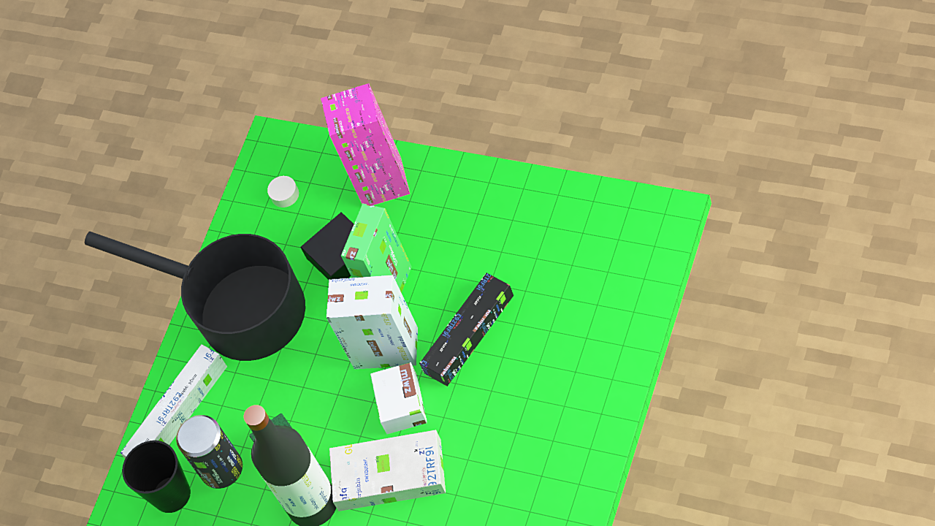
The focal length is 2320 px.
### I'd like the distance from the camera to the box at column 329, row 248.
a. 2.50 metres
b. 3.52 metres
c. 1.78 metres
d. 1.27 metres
b

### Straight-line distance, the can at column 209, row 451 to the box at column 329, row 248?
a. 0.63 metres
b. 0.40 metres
b

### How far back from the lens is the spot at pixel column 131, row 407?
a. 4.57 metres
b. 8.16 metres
a

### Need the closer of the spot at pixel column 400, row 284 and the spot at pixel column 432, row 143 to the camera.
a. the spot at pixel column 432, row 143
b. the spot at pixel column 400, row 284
b

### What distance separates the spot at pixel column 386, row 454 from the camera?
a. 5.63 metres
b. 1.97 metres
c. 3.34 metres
c

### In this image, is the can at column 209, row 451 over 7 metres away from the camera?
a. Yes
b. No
b

